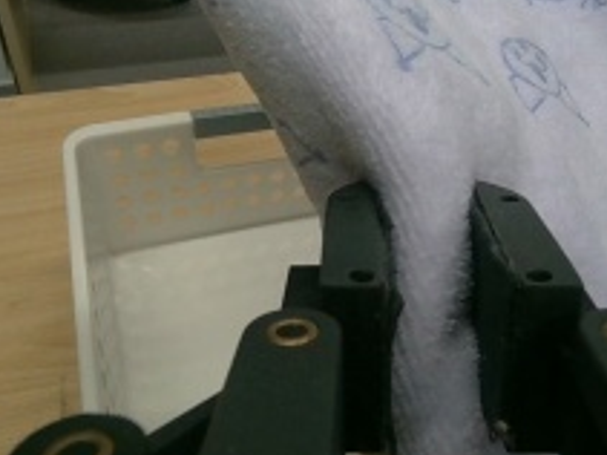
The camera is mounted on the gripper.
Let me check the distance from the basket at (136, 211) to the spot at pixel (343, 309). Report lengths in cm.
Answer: 30.5 cm
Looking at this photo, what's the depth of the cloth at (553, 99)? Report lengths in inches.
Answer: 5.9 in
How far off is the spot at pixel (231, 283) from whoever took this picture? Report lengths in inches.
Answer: 14.5 in
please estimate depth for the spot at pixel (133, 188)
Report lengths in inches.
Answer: 14.0 in
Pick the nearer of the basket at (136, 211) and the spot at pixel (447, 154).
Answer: the spot at pixel (447, 154)
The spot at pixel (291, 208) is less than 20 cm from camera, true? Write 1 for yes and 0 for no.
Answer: 0
